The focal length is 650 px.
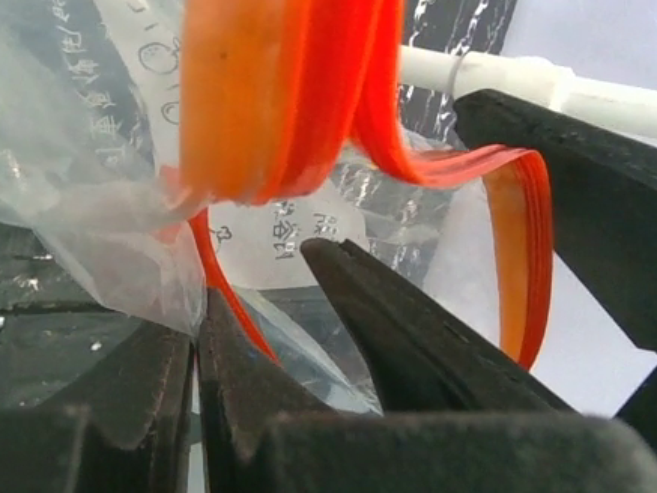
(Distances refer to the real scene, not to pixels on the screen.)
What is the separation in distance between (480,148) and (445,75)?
1.001 feet

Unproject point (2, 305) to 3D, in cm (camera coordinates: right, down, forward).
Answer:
(-17.4, 3.3, 32.5)

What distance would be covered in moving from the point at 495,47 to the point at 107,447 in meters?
0.848

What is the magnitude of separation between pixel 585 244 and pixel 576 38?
785 millimetres

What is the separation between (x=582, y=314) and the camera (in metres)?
0.848

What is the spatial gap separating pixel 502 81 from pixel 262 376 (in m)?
0.371

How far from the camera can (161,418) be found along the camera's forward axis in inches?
2.78

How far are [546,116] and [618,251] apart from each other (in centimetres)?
3.2

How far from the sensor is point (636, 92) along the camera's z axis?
39.8 centimetres

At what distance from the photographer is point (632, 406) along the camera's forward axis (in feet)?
0.537

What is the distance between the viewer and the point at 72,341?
377 millimetres

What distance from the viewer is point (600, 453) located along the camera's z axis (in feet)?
0.116

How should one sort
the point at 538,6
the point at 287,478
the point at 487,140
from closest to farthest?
the point at 287,478 < the point at 487,140 < the point at 538,6

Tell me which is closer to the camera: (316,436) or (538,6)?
(316,436)

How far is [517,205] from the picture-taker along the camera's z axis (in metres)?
0.156

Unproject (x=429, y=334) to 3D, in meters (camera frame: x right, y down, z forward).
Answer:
(0.016, 0.015, 0.116)

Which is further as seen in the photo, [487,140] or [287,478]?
[487,140]

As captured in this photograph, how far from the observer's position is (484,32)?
77.3 cm

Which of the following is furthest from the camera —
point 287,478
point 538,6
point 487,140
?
point 538,6

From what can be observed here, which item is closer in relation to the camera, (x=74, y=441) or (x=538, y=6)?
(x=74, y=441)

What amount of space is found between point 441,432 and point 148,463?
0.80 inches

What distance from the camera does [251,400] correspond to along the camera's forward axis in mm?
80

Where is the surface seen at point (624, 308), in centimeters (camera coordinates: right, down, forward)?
(6.5, 1.4, 16.1)
